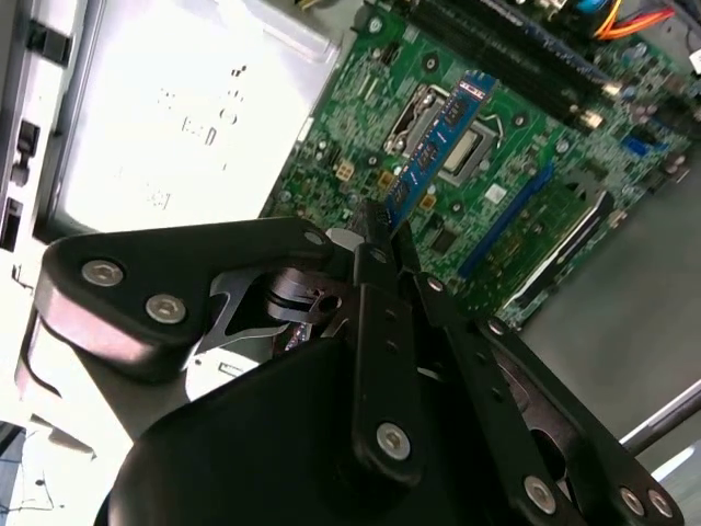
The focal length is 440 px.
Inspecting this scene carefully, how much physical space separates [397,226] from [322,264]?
0.047 meters

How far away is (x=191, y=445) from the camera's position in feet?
0.191

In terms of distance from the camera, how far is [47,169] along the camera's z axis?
16.5 centimetres

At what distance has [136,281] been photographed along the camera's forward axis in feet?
0.249

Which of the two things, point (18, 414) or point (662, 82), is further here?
point (18, 414)

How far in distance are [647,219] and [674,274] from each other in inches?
2.08

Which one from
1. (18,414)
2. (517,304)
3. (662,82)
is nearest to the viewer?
(662,82)

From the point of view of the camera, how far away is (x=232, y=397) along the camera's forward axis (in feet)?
0.224

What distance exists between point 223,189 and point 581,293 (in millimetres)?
302

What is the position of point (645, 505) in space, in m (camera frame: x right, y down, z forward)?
(0.057, 0.047, 0.082)

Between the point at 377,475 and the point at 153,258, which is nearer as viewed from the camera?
the point at 377,475

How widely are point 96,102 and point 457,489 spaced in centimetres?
17.1

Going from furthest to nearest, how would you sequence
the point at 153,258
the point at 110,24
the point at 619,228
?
the point at 619,228
the point at 110,24
the point at 153,258

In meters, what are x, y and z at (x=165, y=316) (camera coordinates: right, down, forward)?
(-0.031, 0.010, 0.073)

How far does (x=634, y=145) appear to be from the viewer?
0.303 m

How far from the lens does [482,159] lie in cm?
31.5

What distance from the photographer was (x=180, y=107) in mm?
161

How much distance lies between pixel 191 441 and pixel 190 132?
0.136m

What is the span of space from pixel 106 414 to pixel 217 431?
2.0cm

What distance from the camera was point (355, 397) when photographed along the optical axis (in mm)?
71

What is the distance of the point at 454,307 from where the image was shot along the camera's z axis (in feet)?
0.403

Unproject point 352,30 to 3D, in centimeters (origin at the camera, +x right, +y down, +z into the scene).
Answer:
(0.2, -15.1, 28.3)

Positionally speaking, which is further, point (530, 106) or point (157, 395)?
point (530, 106)
